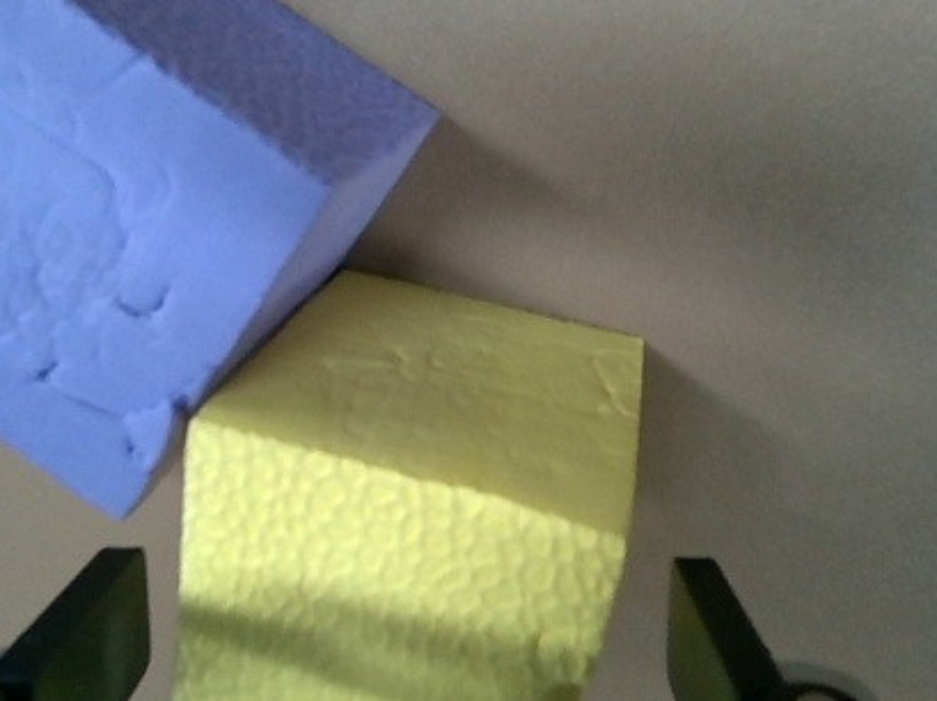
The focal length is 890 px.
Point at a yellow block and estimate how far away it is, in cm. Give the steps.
Location: (406, 566)
Edge pixels: (185, 496), (615, 597)
Span in the image = √((615 - 185)² + (597 - 496)²) = 442 px
Physical span ≈ 5.9 cm
Depth = focal length · physical span / span in the image = 890 · 5.9 / 442 = 11.9 cm
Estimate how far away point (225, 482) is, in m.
0.12
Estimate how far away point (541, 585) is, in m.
0.11
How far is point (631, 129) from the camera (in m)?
0.15
